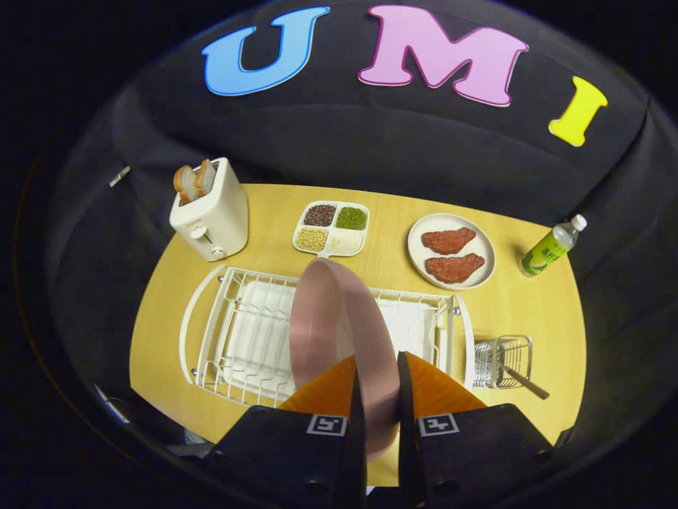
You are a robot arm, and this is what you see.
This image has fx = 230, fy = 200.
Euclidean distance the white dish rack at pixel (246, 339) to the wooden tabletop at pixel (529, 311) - 57.9 cm.
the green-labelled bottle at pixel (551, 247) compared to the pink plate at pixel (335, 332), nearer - The pink plate.
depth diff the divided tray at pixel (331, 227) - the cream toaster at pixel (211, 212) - 14.9 cm.
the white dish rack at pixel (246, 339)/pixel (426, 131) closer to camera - The white dish rack at pixel (246, 339).
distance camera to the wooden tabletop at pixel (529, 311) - 35.8 cm.
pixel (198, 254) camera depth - 50.1 cm.
